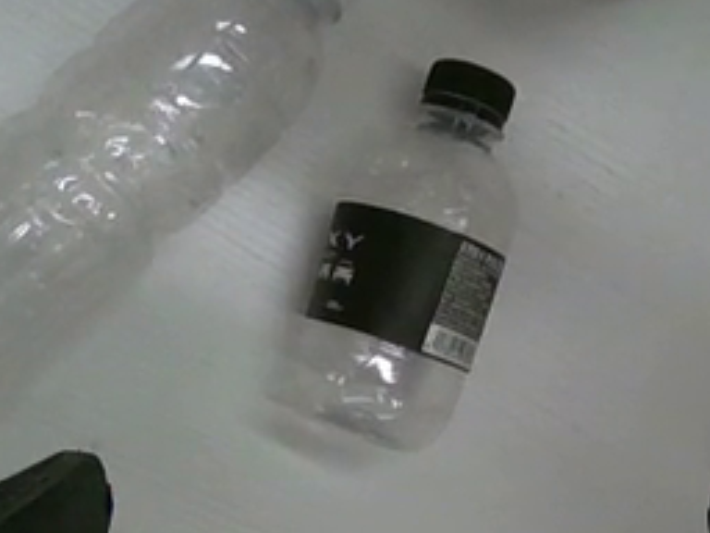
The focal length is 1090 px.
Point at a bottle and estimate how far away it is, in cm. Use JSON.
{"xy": [145, 126], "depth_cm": 35.4}
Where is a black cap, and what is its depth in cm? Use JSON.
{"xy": [459, 84], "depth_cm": 37.7}
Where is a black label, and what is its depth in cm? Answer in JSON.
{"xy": [397, 278], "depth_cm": 35.8}
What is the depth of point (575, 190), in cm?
43.6
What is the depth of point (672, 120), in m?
0.444
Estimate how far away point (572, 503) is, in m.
0.448
